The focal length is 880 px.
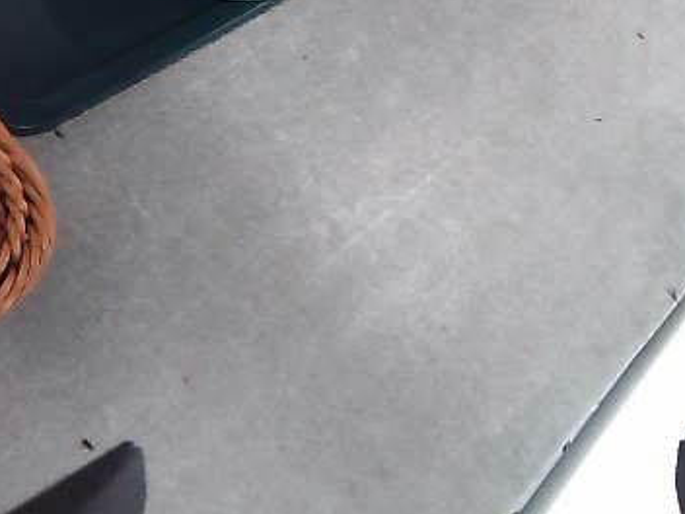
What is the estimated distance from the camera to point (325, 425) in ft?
1.252

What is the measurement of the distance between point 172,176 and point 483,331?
0.537 ft

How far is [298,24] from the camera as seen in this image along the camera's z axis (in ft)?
1.398

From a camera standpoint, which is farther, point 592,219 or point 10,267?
point 592,219

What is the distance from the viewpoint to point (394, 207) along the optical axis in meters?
0.422

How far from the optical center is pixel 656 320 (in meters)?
0.476

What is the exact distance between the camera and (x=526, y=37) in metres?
0.485

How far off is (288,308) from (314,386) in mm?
35

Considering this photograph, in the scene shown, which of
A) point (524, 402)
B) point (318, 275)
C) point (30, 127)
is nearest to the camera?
point (30, 127)

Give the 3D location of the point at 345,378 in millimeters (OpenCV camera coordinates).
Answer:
(1, 54, 390)

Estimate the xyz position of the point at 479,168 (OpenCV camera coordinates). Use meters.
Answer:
(0.071, -0.046, 0.450)

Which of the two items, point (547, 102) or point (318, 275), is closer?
point (318, 275)

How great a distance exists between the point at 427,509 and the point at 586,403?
10.7 centimetres

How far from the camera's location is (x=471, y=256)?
1.424ft

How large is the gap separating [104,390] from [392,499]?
0.429 ft

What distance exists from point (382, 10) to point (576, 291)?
0.580 ft

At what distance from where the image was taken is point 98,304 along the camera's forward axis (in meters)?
0.354

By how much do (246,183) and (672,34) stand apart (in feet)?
1.007

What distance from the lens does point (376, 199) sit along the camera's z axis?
41.9cm

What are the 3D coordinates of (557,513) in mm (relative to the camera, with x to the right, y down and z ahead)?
(103, 123, 418)

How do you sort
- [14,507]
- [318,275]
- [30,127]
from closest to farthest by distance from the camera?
1. [14,507]
2. [30,127]
3. [318,275]

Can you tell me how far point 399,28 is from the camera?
45.0 centimetres

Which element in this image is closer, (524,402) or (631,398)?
(524,402)
